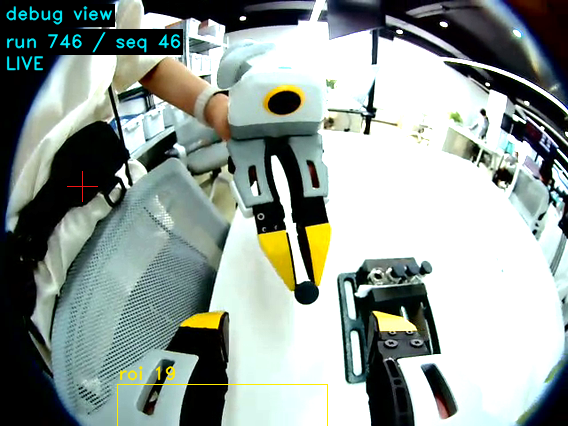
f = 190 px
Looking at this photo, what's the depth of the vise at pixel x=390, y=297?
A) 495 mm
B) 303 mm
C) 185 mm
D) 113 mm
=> C
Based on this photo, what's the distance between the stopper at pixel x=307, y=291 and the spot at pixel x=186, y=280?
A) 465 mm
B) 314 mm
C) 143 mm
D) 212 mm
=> D
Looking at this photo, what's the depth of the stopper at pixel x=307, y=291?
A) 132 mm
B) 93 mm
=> A
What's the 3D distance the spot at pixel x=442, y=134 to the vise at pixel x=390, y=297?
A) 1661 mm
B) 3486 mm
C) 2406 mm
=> B
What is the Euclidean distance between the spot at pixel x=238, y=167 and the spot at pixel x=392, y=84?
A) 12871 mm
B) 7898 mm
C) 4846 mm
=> C
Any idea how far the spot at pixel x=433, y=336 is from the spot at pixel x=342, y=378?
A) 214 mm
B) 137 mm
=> B
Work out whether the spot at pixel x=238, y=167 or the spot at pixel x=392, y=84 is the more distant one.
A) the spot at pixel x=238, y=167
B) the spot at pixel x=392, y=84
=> B
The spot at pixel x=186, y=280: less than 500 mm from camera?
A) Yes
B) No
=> A
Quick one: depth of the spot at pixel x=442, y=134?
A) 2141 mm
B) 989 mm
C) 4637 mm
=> A
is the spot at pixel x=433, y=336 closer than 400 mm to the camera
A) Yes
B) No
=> A
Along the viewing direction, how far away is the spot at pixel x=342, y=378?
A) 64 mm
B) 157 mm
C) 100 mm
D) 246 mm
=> B
